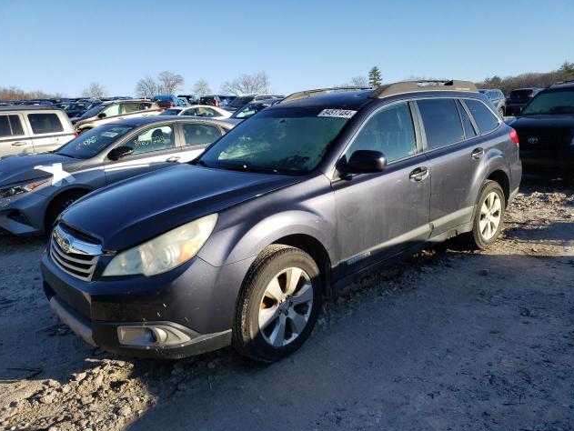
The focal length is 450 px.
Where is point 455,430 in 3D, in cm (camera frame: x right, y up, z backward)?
(88, -112, -236)

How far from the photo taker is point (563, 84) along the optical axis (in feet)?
31.4

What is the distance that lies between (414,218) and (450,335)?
1.08 meters

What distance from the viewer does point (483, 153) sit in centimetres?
472

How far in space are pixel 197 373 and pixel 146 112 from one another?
29.9 feet

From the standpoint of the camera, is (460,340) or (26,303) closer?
(460,340)

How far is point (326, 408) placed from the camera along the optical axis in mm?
2588

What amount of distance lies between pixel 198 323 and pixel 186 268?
333 millimetres

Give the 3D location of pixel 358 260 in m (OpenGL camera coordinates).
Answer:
(0.56, -0.35, -3.55)

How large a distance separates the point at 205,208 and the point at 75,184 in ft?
13.0

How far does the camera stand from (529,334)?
130 inches

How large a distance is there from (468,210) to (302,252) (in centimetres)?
235

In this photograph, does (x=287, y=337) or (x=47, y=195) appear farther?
(x=47, y=195)

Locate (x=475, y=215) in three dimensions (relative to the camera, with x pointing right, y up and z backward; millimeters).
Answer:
(1976, 5, -4756)

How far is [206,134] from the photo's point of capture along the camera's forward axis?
24.4ft

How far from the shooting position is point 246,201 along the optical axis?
9.64ft

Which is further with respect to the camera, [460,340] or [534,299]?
[534,299]

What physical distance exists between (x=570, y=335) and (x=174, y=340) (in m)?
2.76

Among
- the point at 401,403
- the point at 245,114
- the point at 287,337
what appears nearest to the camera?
the point at 401,403

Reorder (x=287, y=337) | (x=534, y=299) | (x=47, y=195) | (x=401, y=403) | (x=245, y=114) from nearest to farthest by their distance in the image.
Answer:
(x=401, y=403) < (x=287, y=337) < (x=534, y=299) < (x=47, y=195) < (x=245, y=114)

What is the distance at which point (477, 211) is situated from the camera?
4.76m

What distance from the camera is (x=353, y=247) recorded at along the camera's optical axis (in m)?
3.48

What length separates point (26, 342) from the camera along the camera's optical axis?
3490 millimetres
